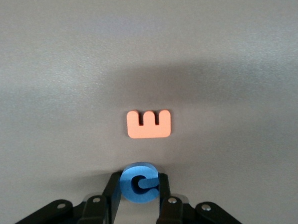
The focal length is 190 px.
depth from camera for the round blue letter at <138, 183>
[centimetres] A rough figure will do. Answer in JSON.
=> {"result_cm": 15}
Depth of the spot at <247, 88> from the viewer, in centimetres? A rough figure will do. Answer in JSON.
=> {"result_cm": 14}
Roughly how far is the round blue letter at <138, 183> from the spot at <85, 64> in the actual scene, in centimetres? A rough figure will do. Answer in JSON.
=> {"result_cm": 10}
Let me check the distance from the spot at <93, 15> to the spot at <187, 94>. [centimetres] A rough figure will do. Answer in JSON.
=> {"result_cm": 9}
What is the depth value of the spot at <93, 15>, in centimetres? A rough figure will do. Answer in JSON.
=> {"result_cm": 14}
How far does the spot at <13, 211> sit from the spot at <230, 14>, in centimetres? A rough figure will do. Answer in JSON.
=> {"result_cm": 23}
the depth at the spot at <147, 31>, in centimetres? A rough figure will do. Answer in JSON.
=> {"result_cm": 14}
